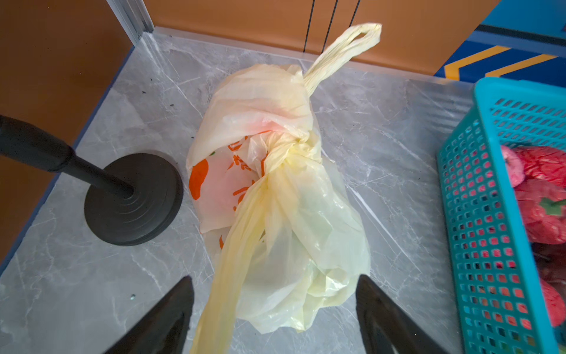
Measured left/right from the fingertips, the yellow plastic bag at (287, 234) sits 0.7 cm to the right.
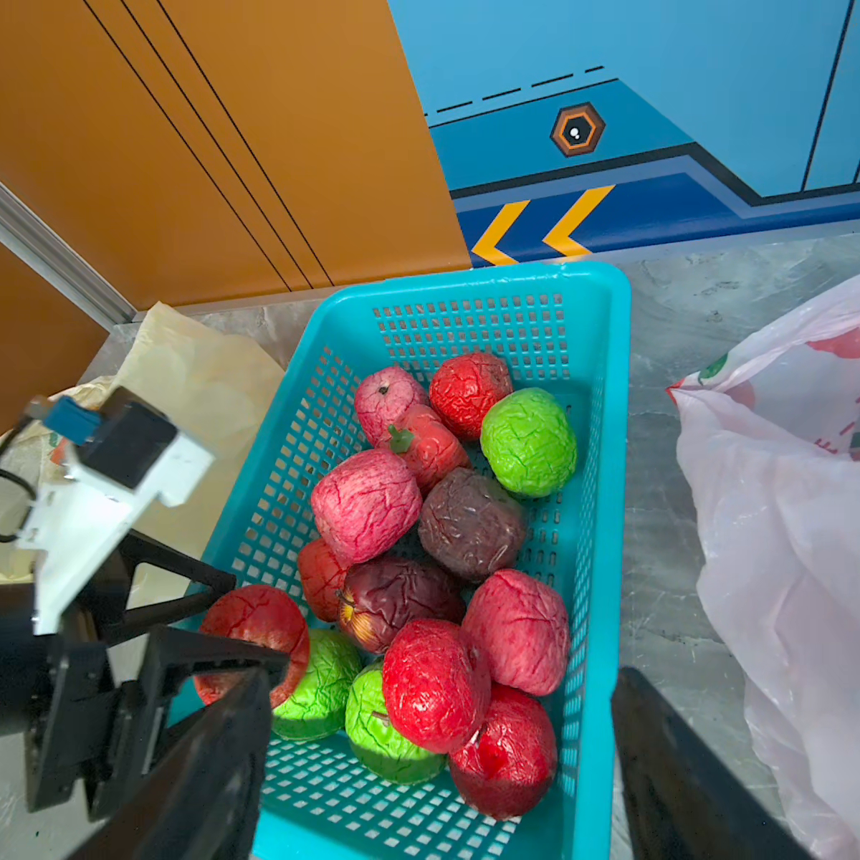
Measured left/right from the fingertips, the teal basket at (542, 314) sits 7.8 cm to the right.
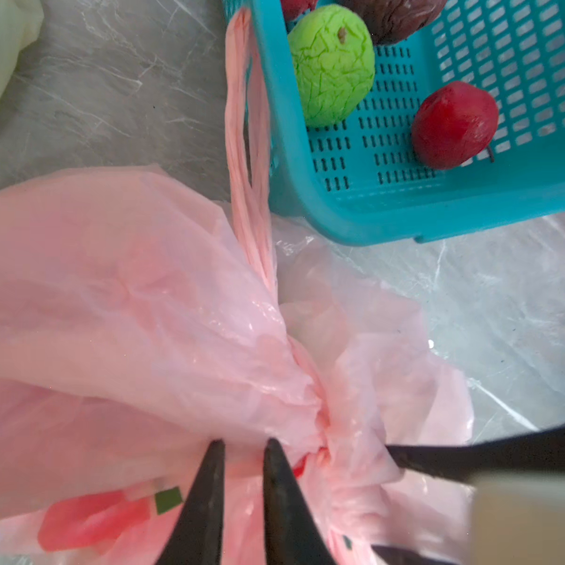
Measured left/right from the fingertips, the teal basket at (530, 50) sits 21.6 cm to the right.
